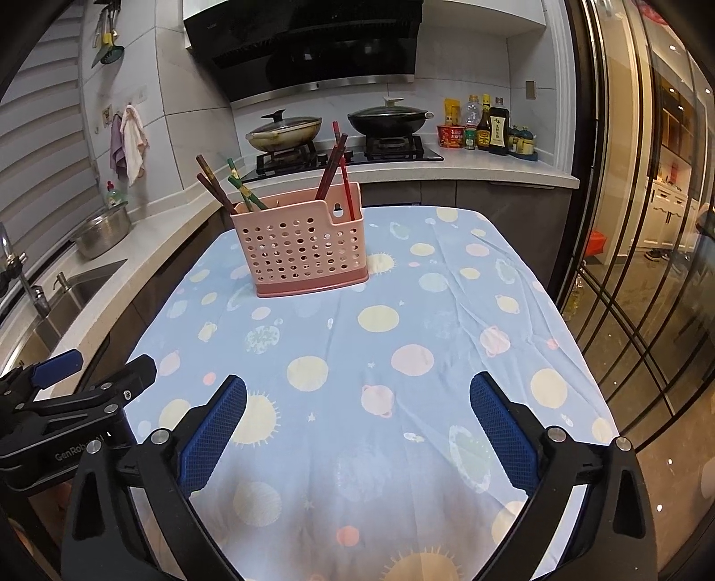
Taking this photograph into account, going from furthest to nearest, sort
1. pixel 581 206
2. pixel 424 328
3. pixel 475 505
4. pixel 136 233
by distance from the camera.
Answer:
pixel 581 206 > pixel 136 233 > pixel 424 328 > pixel 475 505

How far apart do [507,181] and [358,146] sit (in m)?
0.733

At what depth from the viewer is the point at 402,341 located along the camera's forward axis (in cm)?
33.3

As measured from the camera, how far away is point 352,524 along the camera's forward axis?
176 millimetres

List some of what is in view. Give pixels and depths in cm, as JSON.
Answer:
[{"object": "pink perforated utensil holder", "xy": [309, 250], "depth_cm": 38.6}]

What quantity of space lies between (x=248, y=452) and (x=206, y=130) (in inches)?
47.41

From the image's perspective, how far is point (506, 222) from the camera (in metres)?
0.878

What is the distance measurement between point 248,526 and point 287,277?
1.105 feet

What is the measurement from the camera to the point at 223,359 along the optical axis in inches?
13.02

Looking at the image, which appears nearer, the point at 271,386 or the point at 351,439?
the point at 351,439

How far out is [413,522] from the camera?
0.565 feet

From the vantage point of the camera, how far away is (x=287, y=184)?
2.614 feet

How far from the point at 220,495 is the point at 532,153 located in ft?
4.613

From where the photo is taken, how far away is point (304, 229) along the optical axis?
14.32 inches

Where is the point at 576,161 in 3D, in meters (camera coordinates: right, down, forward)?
(0.839, -0.538, 0.718)

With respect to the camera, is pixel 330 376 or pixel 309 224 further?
pixel 309 224

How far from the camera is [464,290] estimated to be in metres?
0.395

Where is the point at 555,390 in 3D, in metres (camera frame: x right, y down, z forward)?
(0.224, 0.104, 0.247)
